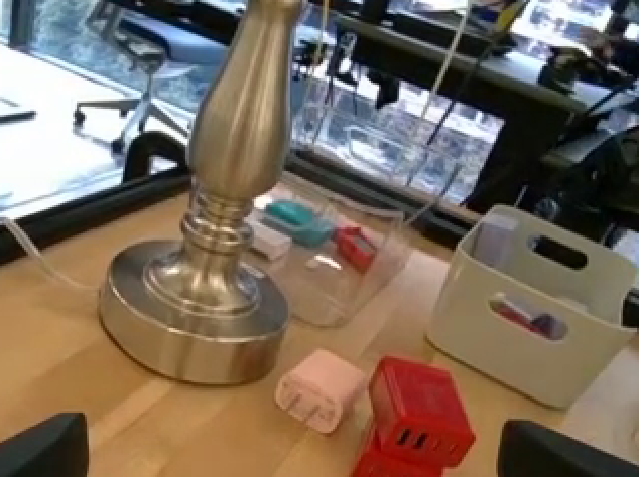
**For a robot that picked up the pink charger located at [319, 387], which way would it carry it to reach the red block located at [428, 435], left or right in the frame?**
right

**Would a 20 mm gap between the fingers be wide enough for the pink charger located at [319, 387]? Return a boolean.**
false

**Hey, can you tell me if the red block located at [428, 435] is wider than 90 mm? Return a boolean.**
false

